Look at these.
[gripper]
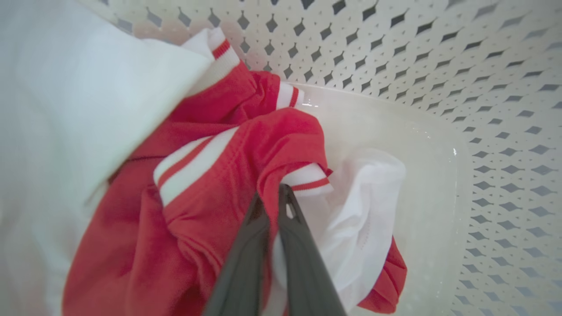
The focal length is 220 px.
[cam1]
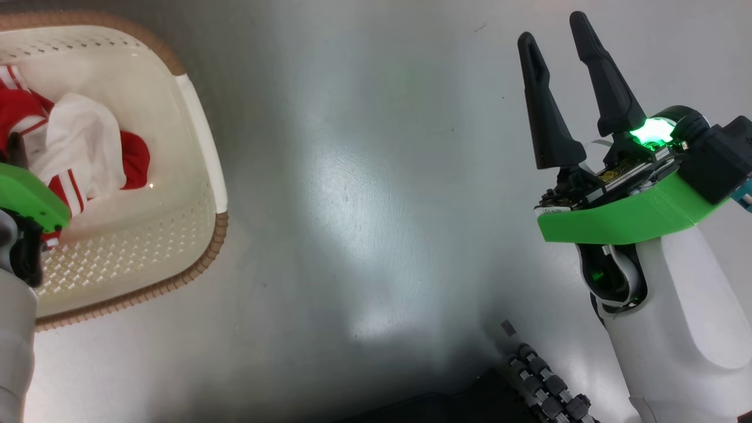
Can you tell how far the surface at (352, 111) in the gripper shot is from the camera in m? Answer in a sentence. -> Seen from the camera, the surface at (352, 111) in the gripper shot lies at a depth of 0.156 meters.
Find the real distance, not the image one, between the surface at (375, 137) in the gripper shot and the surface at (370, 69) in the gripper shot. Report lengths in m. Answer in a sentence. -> A straight line from the surface at (375, 137) in the gripper shot to the surface at (370, 69) in the gripper shot would be 0.051 meters long.
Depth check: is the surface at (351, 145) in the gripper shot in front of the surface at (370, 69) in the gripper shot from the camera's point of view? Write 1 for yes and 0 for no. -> 0
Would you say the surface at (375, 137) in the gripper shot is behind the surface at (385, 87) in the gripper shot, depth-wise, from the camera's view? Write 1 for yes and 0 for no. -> 1
